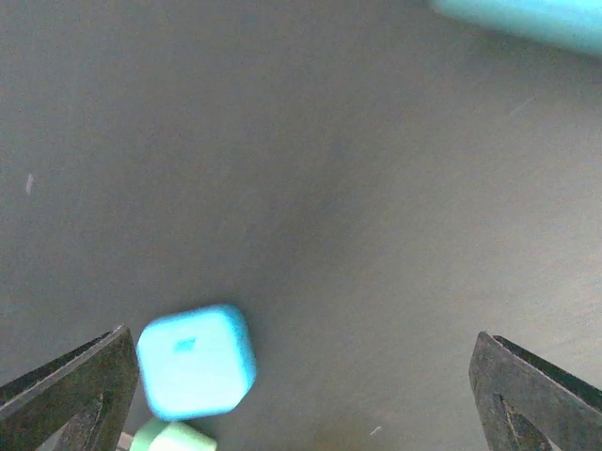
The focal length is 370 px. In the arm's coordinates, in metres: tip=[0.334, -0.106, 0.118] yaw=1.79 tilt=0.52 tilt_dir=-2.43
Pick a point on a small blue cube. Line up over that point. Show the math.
Small blue cube: at (196, 362)
Going straight down, the gripper lands at: (359, 288)
Gap right in the image ≈ -0.092 m
Gap up in the image ≈ -0.044 m
Image right, in the arm's axes = (cos(yaw), sin(yaw)) = (cos(1.79), sin(1.79)) = (-0.217, 0.976)
Image up, in the arm's axes = (-sin(yaw), cos(yaw)) = (-0.976, -0.217)
Move = gap right · image right + gap up · image up = -0.092 · (-0.217, 0.976) + (-0.044) · (-0.976, -0.217) = (0.063, -0.080) m
Target = tip + move = (0.334, -0.106) + (0.063, -0.080) = (0.397, -0.186) m
Distance to move = √(0.063² + (-0.080)²) = 0.102 m
Lined up to begin with (within 0.02 m)? 0.102 ≥ 0.02, so no
